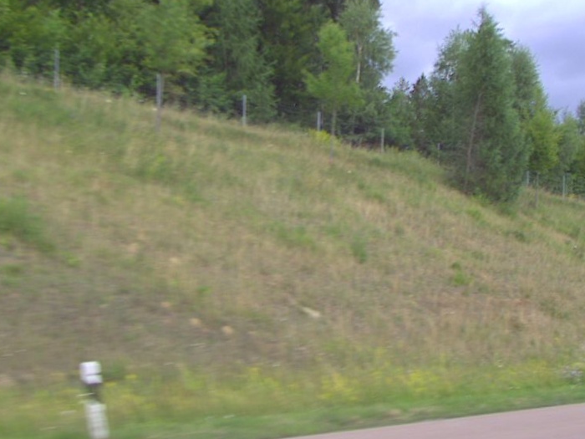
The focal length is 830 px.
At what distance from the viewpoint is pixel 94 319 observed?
1597 cm

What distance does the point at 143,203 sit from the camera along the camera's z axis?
23673 millimetres

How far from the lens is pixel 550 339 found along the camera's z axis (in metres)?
25.7

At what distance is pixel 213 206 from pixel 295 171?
21.7 feet

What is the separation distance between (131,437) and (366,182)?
27.6 meters

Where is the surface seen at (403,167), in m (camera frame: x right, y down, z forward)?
(5.72, -2.54, 44.46)

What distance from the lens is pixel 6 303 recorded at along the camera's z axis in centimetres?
1525

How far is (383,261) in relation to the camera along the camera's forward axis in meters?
27.1

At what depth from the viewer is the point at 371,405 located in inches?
508

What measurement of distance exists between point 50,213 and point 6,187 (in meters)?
1.60

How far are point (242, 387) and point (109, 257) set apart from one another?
5570 mm

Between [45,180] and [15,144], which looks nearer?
[45,180]

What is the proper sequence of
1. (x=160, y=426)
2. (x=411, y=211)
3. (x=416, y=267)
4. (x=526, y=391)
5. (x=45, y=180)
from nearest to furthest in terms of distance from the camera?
(x=160, y=426) < (x=526, y=391) < (x=45, y=180) < (x=416, y=267) < (x=411, y=211)

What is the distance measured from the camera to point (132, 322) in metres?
16.5

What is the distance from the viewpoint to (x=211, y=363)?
16.0 m

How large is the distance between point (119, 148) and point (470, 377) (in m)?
14.1

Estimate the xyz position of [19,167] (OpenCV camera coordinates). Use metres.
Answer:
(-7.34, -1.34, 22.15)

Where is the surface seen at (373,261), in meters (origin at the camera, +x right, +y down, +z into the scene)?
(2.55, 1.30, 26.53)

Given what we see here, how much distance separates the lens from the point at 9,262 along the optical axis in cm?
1677

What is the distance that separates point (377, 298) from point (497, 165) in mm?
23994

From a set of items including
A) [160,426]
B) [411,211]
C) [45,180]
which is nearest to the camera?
[160,426]

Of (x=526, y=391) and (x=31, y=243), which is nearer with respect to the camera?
(x=526, y=391)
